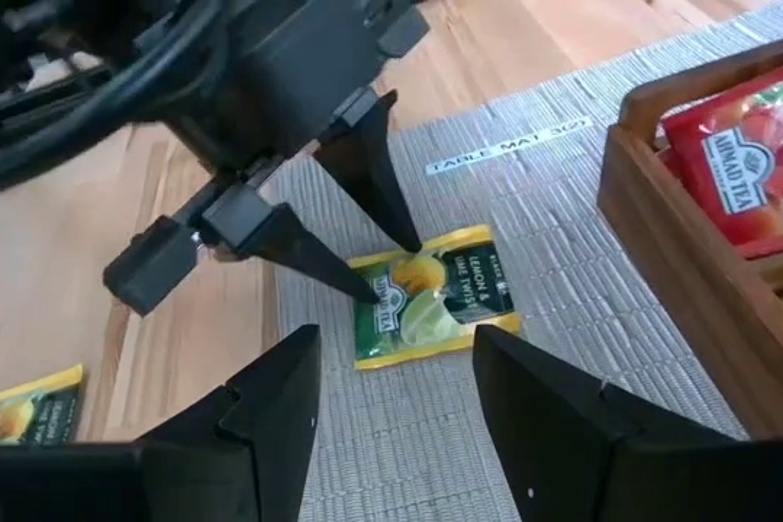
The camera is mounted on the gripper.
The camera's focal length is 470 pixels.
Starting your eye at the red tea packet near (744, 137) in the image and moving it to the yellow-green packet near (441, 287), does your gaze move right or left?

left

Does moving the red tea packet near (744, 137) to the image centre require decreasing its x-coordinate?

yes

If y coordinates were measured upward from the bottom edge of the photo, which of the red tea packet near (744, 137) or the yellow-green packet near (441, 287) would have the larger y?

the red tea packet

